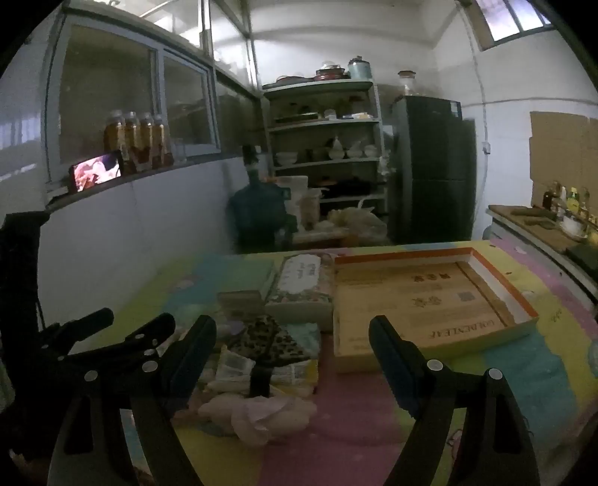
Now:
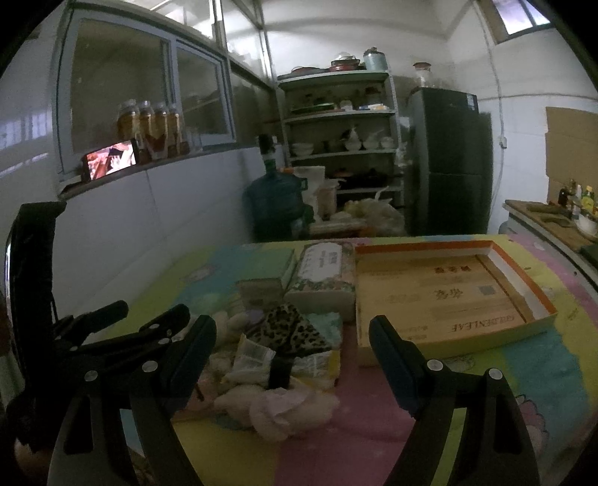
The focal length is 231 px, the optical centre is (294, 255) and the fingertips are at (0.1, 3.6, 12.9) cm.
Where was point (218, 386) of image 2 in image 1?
[202, 395]
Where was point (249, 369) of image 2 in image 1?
[230, 378]
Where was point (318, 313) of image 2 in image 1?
[297, 324]
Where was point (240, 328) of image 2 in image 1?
[221, 339]
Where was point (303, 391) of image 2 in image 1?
[282, 398]
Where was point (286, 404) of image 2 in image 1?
[265, 411]
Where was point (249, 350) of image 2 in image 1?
[230, 360]
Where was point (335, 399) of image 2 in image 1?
[313, 406]
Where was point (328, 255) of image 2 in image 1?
[307, 266]
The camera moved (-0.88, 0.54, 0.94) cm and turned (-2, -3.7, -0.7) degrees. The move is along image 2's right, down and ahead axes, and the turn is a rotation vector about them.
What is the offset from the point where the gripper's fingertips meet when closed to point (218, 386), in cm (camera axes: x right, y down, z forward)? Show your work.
Match in image 1: (202, 395)
Lens distortion: too large to triangulate
Depth by eye ~ 20.7 cm
Right of the camera ~ -8.1 cm
Down from the camera ~ 14.0 cm
From the fingertips = (right, down, depth) - fingertips = (-8.1, 14.0, 20.7) - (0.1, 3.6, 12.9) = (-8.2, 10.4, 7.8) cm
Between the fingers? no
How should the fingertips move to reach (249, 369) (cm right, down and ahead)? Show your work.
Match in image 1: (230, 378)
Lens distortion: too large to triangulate
Depth by eye ~ 19.8 cm
Right of the camera ~ -4.3 cm
Down from the camera ~ 10.9 cm
From the fingertips = (right, down, depth) - fingertips = (-4.3, 10.9, 19.8) - (0.1, 3.6, 12.9) = (-4.4, 7.3, 6.9) cm
Between the fingers? no
